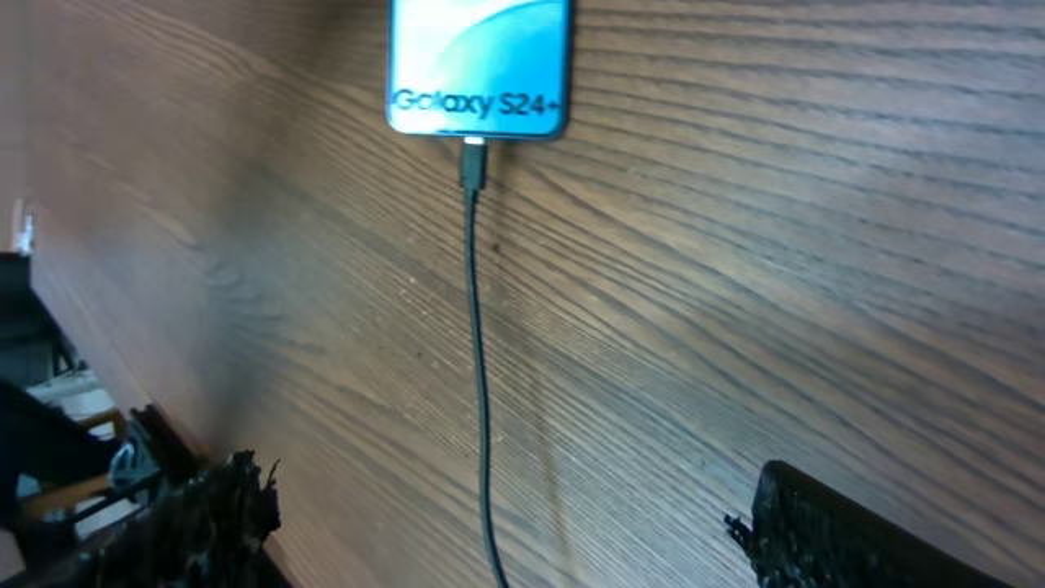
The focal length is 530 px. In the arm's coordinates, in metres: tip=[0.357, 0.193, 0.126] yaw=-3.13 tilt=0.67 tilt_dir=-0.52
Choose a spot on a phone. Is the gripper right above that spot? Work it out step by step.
Phone: pixel (477, 49)
Where the gripper would land: (713, 351)
Offset right in the image ≈ -0.104 m
Offset up in the image ≈ 0.126 m
Image right, in the arm's axes = (cos(yaw), sin(yaw)) = (cos(-3.13), sin(-3.13)) = (-1.000, -0.012)
Image up, in the arm's axes = (-sin(yaw), cos(yaw)) = (0.012, -1.000)
Move = offset right × image right + offset up × image up = -0.104 × (-1.000, -0.012) + 0.126 × (0.012, -1.000) = (0.106, -0.125) m
Target = tip + move = (0.357, 0.193) + (0.106, -0.125) = (0.463, 0.068) m
Length of the move = √(0.106² + (-0.125)²) = 0.164 m
Lined up (within 0.02 m)? 0.164 ≥ 0.02, so no
